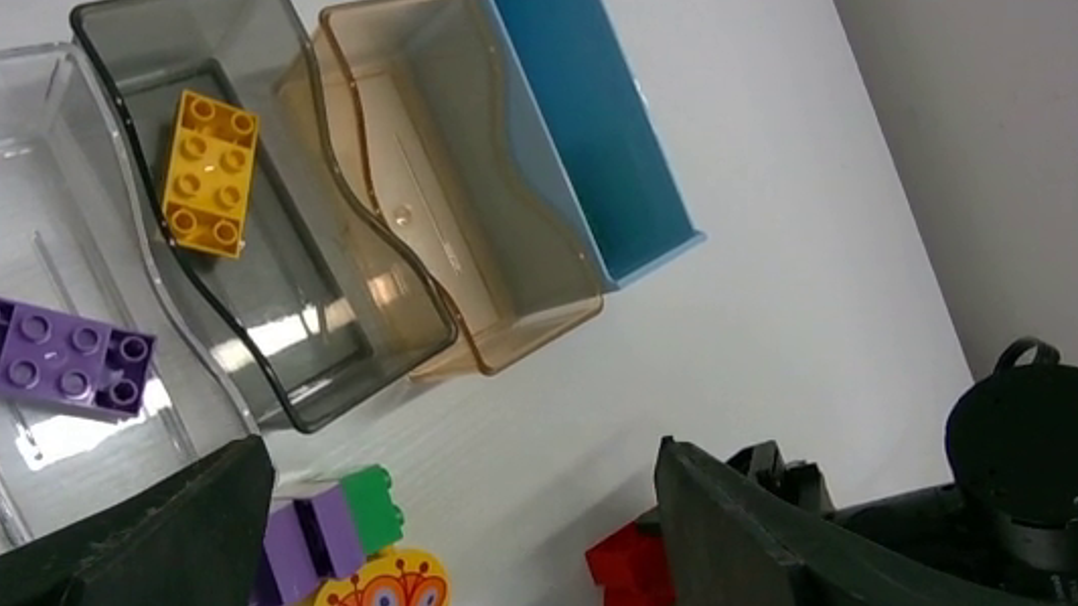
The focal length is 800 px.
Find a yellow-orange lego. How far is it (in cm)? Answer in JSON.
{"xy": [215, 134], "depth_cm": 32.5}
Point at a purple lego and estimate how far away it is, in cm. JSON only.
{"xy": [23, 349], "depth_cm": 26.8}
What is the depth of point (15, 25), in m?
0.302
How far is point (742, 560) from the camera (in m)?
0.100
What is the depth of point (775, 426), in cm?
53.9
